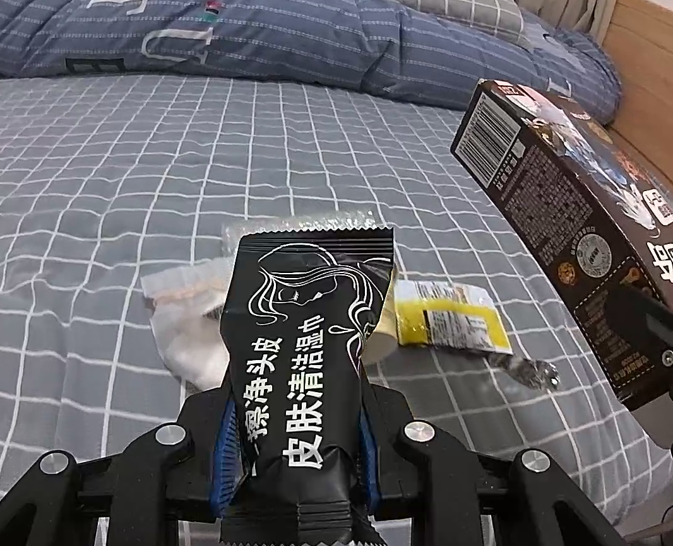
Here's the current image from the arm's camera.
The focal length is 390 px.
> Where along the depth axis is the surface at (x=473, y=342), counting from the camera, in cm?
Approximately 31.5 cm.
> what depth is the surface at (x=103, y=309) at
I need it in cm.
It's 26.1 cm away.
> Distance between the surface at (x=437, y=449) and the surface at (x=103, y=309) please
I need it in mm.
The distance is about 277 mm.
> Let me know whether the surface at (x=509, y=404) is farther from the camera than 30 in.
No
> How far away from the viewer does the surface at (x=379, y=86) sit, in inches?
The depth is 30.8 in.
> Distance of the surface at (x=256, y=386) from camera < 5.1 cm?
No
